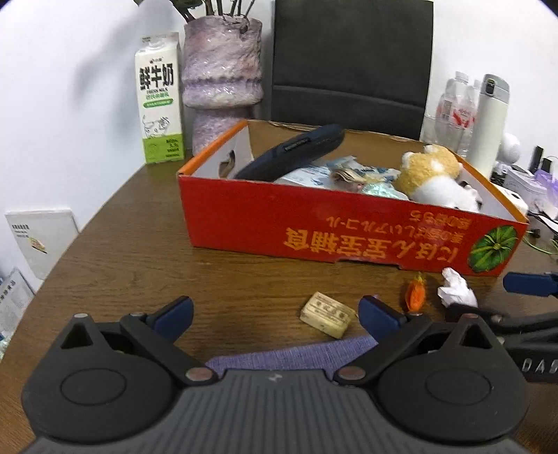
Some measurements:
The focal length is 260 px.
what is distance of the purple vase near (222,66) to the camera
about 310 millimeters
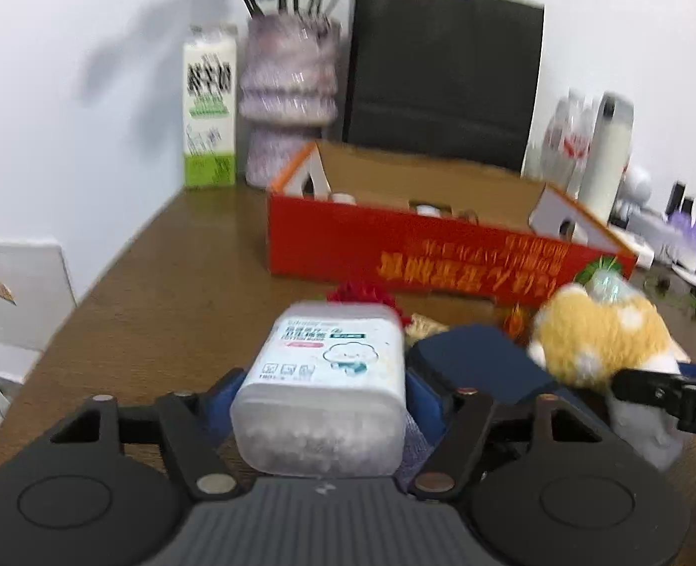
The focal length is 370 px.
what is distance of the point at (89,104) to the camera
about 487 millimeters
